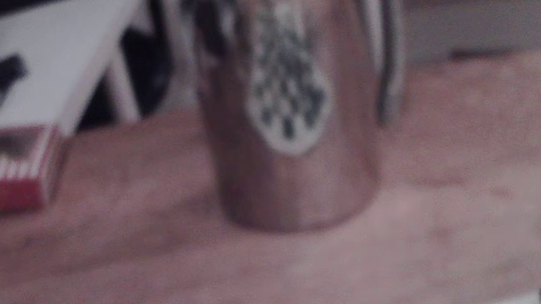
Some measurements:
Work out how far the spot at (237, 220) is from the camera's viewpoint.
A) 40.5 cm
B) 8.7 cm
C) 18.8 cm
A) 40.5 cm

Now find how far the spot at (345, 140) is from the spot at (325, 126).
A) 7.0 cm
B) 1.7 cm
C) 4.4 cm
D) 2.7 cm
B) 1.7 cm

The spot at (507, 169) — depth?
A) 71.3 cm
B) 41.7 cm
B) 41.7 cm

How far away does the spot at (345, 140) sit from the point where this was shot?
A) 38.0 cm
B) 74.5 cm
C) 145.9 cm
A) 38.0 cm

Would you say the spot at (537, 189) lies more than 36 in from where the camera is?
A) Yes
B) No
B) No

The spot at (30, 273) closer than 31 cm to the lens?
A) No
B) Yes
A) No

